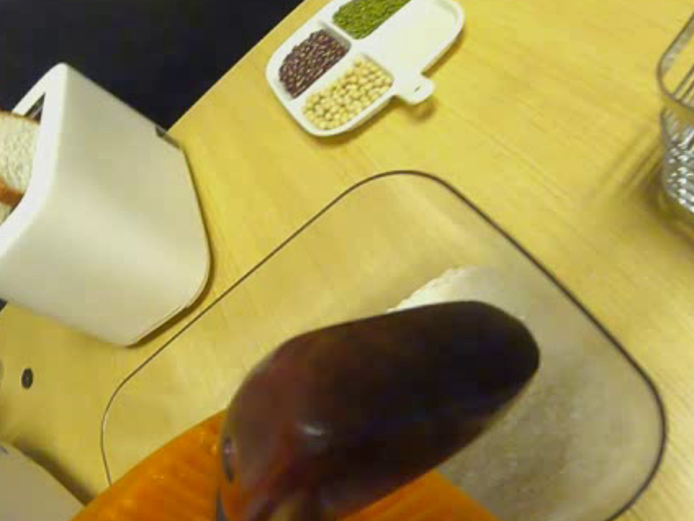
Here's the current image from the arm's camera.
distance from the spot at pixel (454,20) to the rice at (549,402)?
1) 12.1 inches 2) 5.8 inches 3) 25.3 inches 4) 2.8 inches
1
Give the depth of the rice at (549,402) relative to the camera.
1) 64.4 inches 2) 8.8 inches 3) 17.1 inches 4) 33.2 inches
2
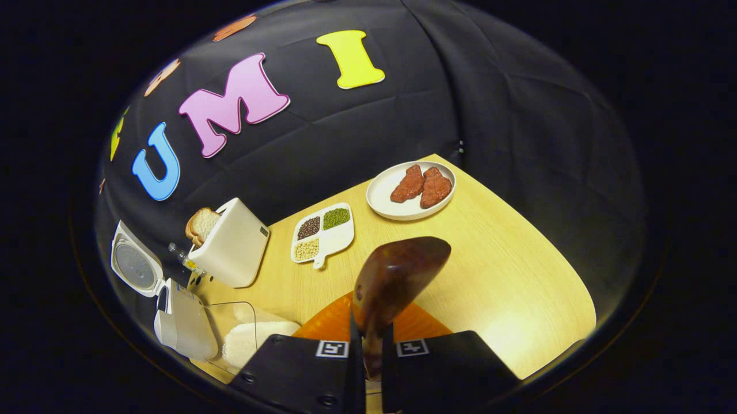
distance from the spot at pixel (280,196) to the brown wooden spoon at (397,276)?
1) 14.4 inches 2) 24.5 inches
2
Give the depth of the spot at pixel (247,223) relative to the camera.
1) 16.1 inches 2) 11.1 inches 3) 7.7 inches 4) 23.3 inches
1
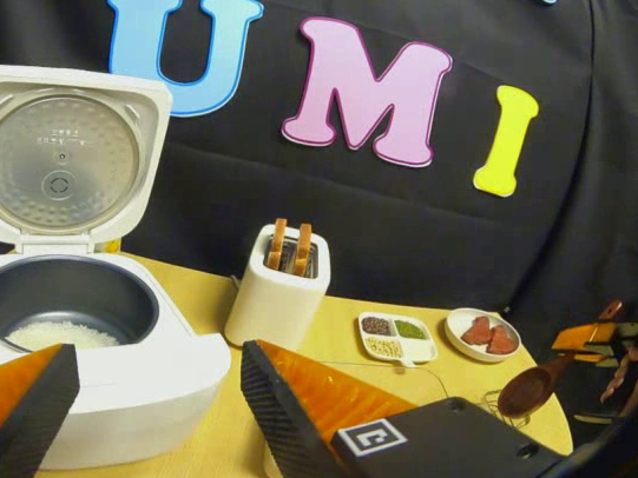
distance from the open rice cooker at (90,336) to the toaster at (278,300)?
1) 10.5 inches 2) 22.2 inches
1
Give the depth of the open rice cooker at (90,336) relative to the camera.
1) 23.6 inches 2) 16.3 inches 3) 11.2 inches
2
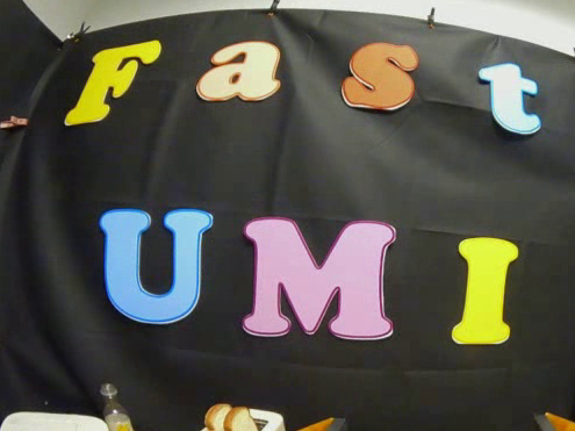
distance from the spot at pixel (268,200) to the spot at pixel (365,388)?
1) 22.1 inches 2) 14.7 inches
1
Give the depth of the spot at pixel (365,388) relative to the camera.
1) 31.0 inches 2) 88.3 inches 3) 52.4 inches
1
